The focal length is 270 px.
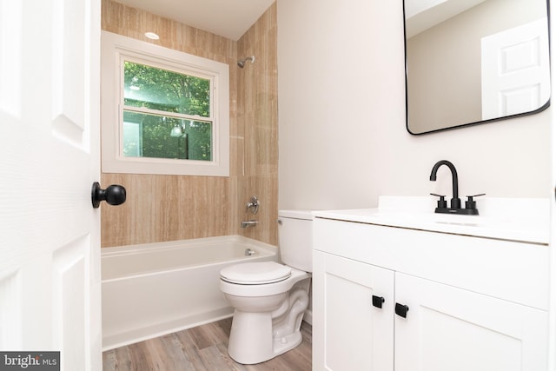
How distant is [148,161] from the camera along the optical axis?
2.51 m

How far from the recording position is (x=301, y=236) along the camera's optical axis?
70.2 inches

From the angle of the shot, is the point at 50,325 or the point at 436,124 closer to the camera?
the point at 50,325

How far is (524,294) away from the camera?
606 millimetres

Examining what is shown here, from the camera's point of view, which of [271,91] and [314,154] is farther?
[271,91]

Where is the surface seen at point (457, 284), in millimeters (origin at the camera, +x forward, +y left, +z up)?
(718, -473, -261)

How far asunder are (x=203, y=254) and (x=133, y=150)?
3.85ft

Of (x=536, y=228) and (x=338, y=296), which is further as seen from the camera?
(x=338, y=296)

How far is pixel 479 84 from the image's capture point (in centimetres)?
108

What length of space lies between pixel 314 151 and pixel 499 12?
1.15m

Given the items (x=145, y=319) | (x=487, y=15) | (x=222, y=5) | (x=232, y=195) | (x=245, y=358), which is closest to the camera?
(x=487, y=15)

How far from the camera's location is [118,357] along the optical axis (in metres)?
1.56

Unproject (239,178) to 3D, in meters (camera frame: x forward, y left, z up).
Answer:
(2.96, 0.42, 0.08)

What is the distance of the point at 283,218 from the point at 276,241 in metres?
0.45

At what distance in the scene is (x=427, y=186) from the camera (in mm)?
1228

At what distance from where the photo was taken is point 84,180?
548 millimetres

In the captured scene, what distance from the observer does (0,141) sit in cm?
26

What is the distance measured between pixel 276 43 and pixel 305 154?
1.08 meters

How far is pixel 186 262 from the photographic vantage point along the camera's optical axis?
2604 millimetres

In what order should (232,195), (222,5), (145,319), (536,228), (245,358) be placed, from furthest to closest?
(232,195), (222,5), (145,319), (245,358), (536,228)

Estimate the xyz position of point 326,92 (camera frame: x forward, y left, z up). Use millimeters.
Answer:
(1807, -320, 616)

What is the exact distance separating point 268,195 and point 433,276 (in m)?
1.77

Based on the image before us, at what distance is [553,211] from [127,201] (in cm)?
263
